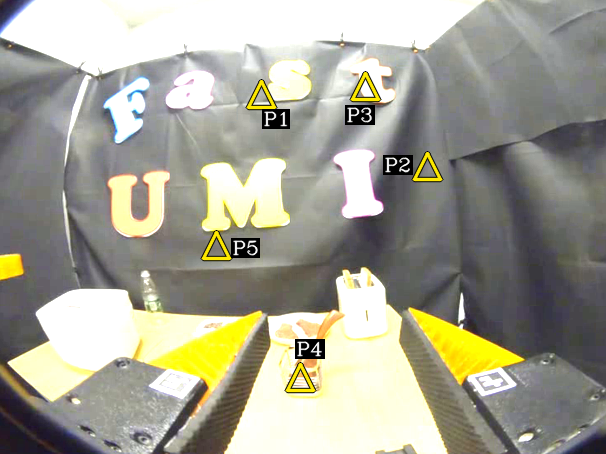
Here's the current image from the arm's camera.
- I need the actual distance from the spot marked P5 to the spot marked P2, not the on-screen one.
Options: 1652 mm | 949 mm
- 949 mm
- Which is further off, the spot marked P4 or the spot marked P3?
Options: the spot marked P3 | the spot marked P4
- the spot marked P3
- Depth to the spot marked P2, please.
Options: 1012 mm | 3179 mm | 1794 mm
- 1012 mm
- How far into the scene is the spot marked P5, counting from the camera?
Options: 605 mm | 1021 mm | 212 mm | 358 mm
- 1021 mm
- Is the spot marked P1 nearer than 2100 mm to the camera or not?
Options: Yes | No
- Yes
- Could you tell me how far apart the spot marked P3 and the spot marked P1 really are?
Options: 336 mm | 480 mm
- 480 mm
